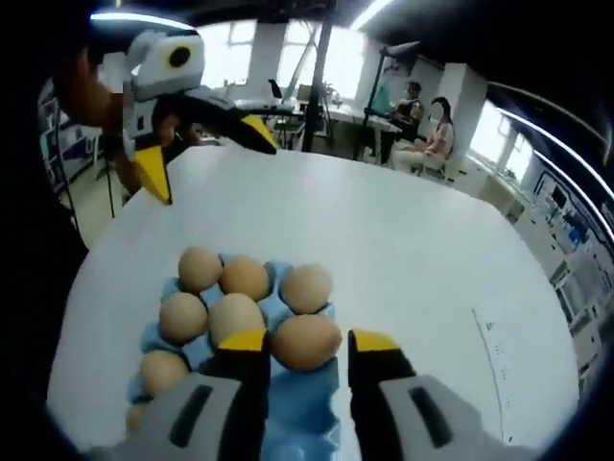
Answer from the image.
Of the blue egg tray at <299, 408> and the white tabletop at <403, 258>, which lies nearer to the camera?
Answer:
blue egg tray
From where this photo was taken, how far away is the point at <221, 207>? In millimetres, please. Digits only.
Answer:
286
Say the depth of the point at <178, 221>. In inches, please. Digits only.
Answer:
10
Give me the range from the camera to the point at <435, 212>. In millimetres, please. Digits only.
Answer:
393
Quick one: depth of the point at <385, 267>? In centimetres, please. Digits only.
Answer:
25
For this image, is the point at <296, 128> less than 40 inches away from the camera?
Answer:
no
